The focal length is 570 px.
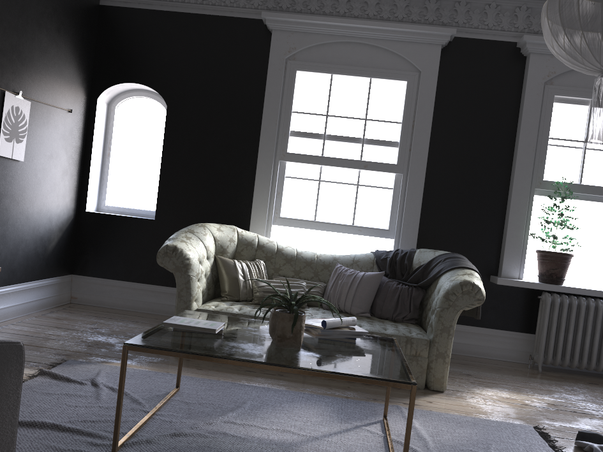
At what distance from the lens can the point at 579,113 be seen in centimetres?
607

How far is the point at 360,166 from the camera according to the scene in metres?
6.22

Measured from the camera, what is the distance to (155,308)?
6473mm

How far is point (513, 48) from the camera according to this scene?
244 inches

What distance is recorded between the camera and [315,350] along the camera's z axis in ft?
10.2

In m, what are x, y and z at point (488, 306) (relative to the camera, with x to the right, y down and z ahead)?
(2.06, 0.89, 6.23)

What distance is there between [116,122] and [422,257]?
159 inches

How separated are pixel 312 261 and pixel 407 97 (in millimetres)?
2090

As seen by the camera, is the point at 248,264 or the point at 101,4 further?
the point at 101,4

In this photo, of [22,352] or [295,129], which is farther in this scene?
[295,129]

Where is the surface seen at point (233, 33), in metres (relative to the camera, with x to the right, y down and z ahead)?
(-0.77, -2.17, 6.44)

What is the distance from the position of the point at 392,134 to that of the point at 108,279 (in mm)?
3638

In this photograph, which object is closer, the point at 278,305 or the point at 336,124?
the point at 278,305

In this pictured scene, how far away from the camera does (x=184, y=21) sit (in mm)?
6488

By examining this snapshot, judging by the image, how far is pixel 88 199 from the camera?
21.7ft

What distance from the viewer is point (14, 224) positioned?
535 cm

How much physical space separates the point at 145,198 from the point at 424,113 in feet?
11.2

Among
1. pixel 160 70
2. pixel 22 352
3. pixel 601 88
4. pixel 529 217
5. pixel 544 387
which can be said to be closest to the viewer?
pixel 22 352

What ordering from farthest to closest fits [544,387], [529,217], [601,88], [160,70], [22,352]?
[160,70] → [529,217] → [544,387] → [601,88] → [22,352]

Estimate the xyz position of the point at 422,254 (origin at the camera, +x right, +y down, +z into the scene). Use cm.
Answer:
(117, 27, 548)

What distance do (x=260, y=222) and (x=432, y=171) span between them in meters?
2.00

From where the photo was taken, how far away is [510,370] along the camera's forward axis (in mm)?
5763

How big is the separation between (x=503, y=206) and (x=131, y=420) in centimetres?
457
